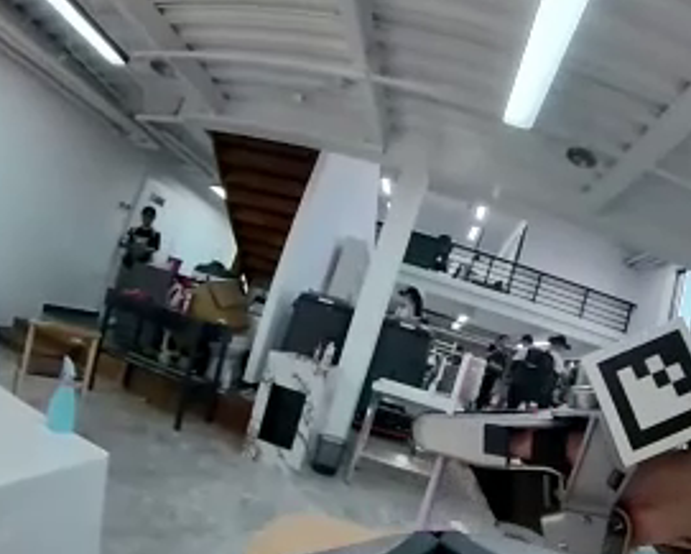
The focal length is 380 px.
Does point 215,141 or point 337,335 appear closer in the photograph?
point 337,335

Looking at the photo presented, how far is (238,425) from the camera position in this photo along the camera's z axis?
319.4 centimetres

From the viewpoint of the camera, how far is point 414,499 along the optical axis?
261.8 cm

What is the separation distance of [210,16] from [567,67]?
2495mm

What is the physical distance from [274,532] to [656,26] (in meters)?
2.657

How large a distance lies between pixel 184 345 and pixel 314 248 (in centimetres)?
155.5

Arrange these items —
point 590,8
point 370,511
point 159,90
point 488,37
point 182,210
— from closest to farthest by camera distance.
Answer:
1. point 590,8
2. point 488,37
3. point 370,511
4. point 159,90
5. point 182,210

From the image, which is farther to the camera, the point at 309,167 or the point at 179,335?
the point at 309,167

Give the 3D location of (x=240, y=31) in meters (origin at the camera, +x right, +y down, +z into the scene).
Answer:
(-0.836, -1.852, 2.786)

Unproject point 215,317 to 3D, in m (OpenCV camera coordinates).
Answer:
(-1.123, 0.331, 3.328)

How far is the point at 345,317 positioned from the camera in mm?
3347

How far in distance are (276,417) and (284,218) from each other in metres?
2.624

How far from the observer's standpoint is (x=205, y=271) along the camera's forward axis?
4461 mm

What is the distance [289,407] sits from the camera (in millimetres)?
2691

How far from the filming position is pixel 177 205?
530.8 cm

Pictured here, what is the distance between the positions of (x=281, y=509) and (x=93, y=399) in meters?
1.834

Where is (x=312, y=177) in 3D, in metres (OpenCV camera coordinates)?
(-0.328, -0.954, 3.759)

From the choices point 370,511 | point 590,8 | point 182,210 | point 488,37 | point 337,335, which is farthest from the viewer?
point 182,210

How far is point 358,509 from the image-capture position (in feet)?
7.380

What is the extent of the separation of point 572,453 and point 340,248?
4567mm

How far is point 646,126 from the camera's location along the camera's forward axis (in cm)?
197.8

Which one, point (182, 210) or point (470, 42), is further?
point (182, 210)

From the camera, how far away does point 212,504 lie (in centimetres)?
187.4
